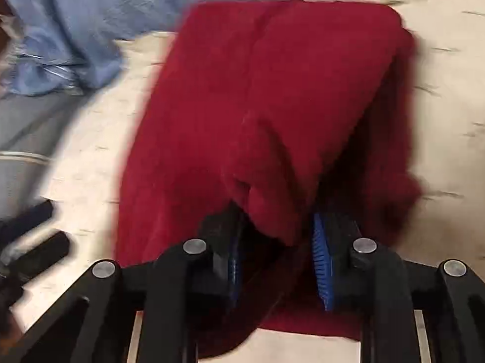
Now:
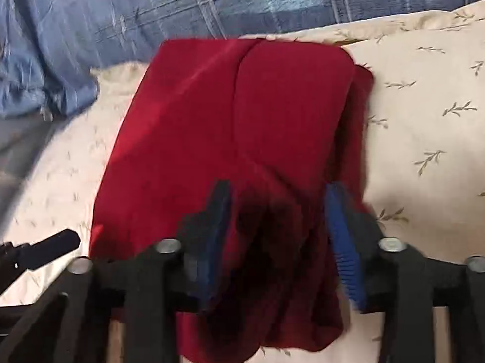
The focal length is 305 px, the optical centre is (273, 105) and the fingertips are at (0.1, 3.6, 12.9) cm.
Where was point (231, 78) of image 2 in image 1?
[263, 42]
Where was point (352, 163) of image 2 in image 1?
[398, 132]
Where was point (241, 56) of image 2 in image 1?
[275, 18]
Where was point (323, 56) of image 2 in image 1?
[370, 17]
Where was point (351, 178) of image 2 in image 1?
[401, 149]
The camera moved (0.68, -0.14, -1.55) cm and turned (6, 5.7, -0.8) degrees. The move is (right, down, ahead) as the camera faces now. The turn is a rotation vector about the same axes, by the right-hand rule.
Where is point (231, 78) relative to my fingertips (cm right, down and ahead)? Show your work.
Same point in image 1: (263, 42)
Lens distortion: small
Without the rotation = (263, 42) rotated by (-6, -5.7, 0.8) degrees = (233, 74)
Disparity in y = 74 − 78 = -4 px, too small to triangulate
Depth ≈ 22.6 cm
Right of the camera = (x − centre x) × depth / focal length = (231 − 273) × 22.6 / 305 = -3.1 cm
Down from the camera = (y − centre y) × depth / focal length = (78 − 105) × 22.6 / 305 = -2.0 cm
Offset = (right, down, depth) − fingertips = (-3.1, -2.0, 22.6) − (0.1, 3.6, 12.9) = (-3.2, -5.6, 9.7) cm
Between the fingers? no
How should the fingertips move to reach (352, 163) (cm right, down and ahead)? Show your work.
Same point in image 1: (398, 132)
Lens distortion: too large to triangulate
Depth ≈ 18.5 cm
Right of the camera ≈ 5.0 cm
Down from the camera ≈ 3.6 cm
Offset = (right, down, depth) − fingertips = (5.0, 3.6, 18.5) − (0.1, 3.6, 12.9) = (4.9, 0.0, 5.6) cm
Between the fingers? no
